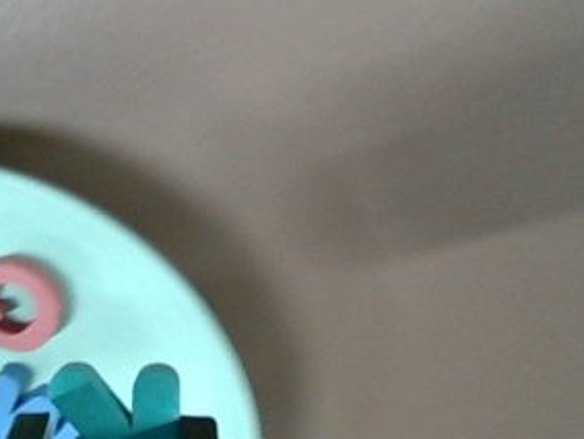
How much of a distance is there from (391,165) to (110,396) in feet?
0.40

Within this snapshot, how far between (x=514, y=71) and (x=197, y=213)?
0.10 metres

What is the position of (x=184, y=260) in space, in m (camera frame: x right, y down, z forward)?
(-0.035, 0.013, 0.256)

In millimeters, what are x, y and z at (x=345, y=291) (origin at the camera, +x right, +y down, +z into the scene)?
(16, 22, 258)

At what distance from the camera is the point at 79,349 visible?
10.48 inches

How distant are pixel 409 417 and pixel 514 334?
0.04 metres

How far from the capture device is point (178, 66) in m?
0.23

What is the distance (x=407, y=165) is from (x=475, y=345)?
0.211ft

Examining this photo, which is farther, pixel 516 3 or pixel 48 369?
pixel 48 369

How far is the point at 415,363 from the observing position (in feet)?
0.88

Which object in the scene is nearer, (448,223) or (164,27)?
(164,27)

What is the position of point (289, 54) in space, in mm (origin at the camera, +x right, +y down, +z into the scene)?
(-1, -47, 228)

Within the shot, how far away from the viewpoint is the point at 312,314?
262 mm

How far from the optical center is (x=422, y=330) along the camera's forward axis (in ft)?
0.86

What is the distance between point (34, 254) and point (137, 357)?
49mm

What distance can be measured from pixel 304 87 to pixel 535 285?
0.303ft

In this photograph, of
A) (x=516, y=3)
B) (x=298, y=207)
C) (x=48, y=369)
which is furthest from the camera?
(x=48, y=369)

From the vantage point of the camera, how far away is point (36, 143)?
0.24 metres

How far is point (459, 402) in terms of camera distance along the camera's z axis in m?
0.27

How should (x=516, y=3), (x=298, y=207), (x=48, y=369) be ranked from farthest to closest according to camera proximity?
(x=48, y=369), (x=298, y=207), (x=516, y=3)

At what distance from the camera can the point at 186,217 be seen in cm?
24.9

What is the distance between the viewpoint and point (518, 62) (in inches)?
8.95

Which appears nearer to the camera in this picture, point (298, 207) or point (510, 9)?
point (510, 9)
